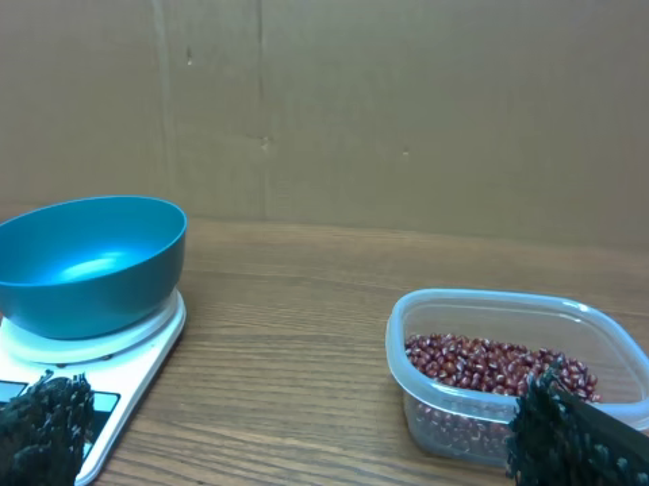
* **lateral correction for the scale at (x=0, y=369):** 9.2 inches to the left
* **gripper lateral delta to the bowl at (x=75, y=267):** 8.9 inches to the left
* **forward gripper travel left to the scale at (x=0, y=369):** 7.3 inches
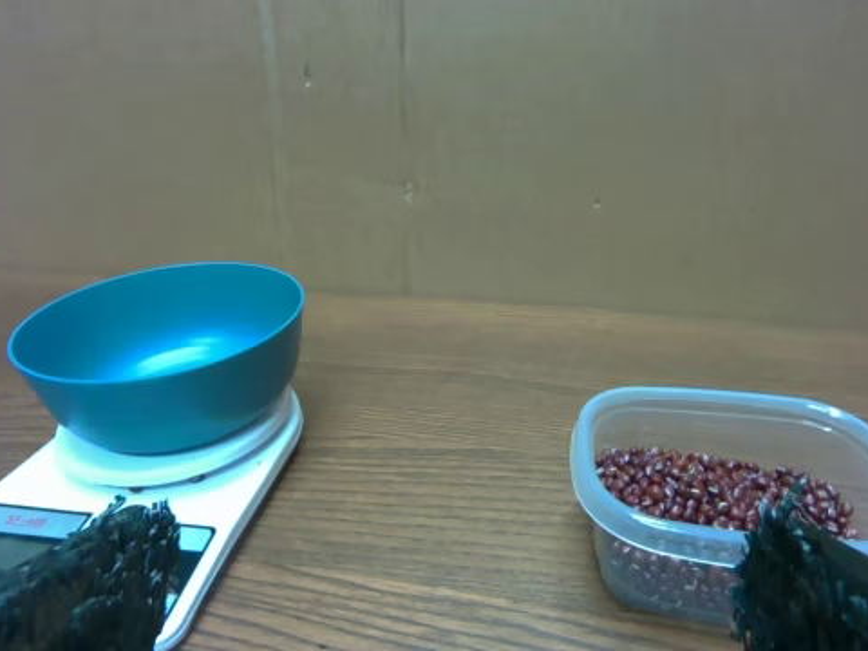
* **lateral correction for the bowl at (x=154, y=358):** 8.9 inches to the left
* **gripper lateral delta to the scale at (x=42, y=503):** 9.4 inches to the left
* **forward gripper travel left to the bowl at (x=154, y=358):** 11.8 inches
